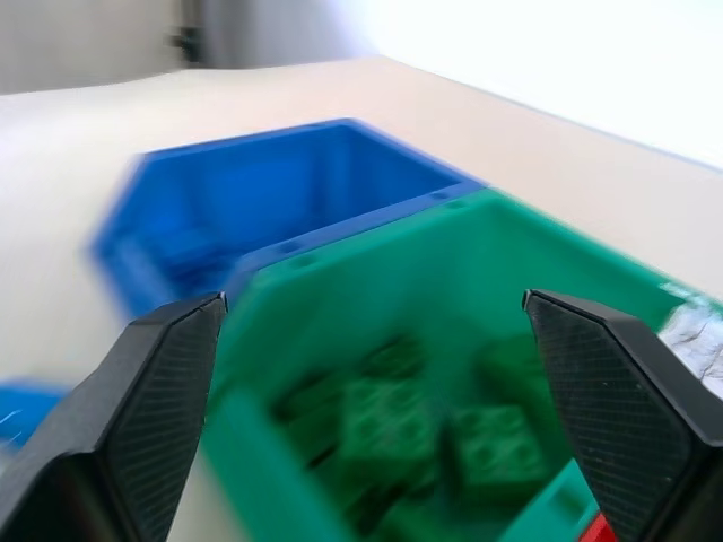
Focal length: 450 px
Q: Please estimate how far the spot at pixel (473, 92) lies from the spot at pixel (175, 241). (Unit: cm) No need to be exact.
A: 59 cm
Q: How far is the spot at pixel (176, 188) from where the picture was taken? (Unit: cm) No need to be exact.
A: 25 cm
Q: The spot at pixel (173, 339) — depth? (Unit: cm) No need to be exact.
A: 7 cm
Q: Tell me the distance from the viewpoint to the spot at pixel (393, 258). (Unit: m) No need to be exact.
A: 0.20 m
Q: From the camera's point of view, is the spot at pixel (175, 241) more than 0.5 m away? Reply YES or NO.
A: NO
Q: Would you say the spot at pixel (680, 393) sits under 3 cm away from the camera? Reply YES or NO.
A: NO
